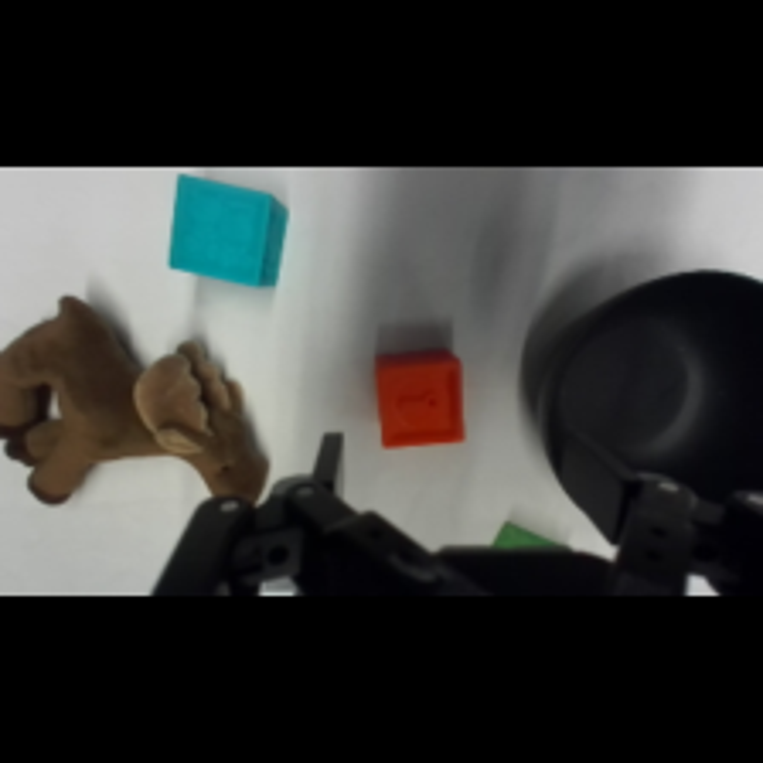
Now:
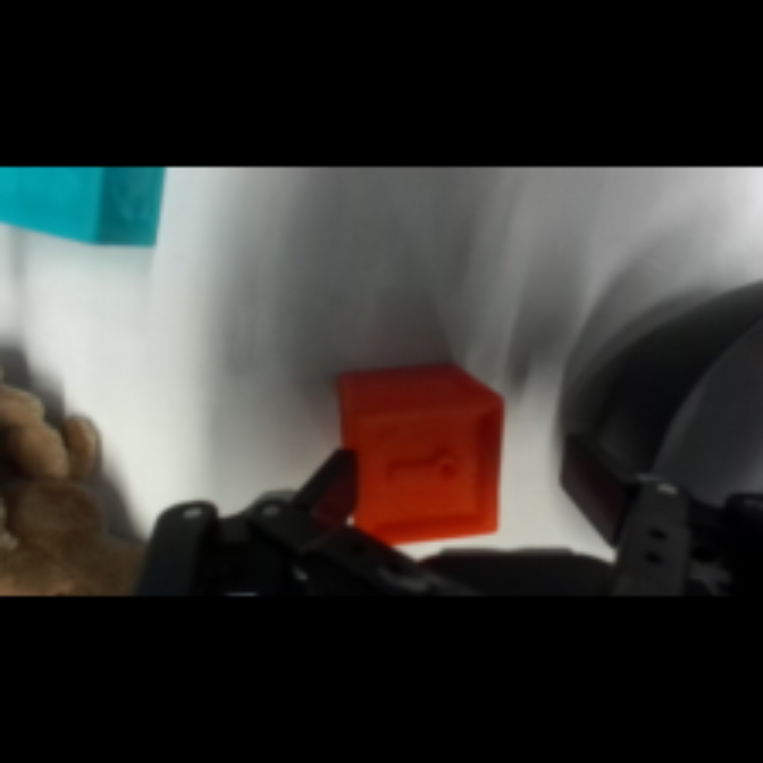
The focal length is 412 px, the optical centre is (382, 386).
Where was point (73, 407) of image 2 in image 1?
[230, 374]
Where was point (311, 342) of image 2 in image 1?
[359, 336]
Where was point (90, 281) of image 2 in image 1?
[244, 305]
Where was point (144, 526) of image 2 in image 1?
[263, 447]
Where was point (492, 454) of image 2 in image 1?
[457, 393]
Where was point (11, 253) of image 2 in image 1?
[208, 292]
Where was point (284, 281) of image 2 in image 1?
[344, 301]
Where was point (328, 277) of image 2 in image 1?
[369, 299]
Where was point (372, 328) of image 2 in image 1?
[395, 328]
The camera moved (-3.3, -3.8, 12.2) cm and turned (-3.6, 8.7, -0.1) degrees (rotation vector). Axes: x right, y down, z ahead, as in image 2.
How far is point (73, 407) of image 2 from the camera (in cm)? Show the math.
In image 1: (230, 374)
Lens distortion: small
With the camera's turn undone = (230, 374) rotated by (3.6, -8.7, 0.1) degrees = (153, 346)
Disparity in x = 153 - 73 = 80 px
Pixels from centre = 153 - 382 = -229 px
Depth = (focal length * move right - pixels from centre * move ahead) / disparity = (412 * (-3.3) - (-229) * 12.2) / 80 = (-1359.6 - (-2793.8)) / 80 = 1434.2 / 80 = 17.9 cm
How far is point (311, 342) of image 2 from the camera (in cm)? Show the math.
In image 1: (359, 336)
Lens distortion: small
With the camera's turn undone = (359, 336) rotated by (3.6, -8.7, 0.1) degrees = (295, 308)
Disparity in y = 308 - 342 = -34 px
Pixels from centre = 308 - 386 = -78 px
Depth = (focal length * move down - pixels from centre * move ahead) / disparity = (412 * (-3.8) - (-78) * 12.2) / (-34) = (-1565.6 - (-951.6)) / (-34) = -614 / (-34) = 18.1 cm
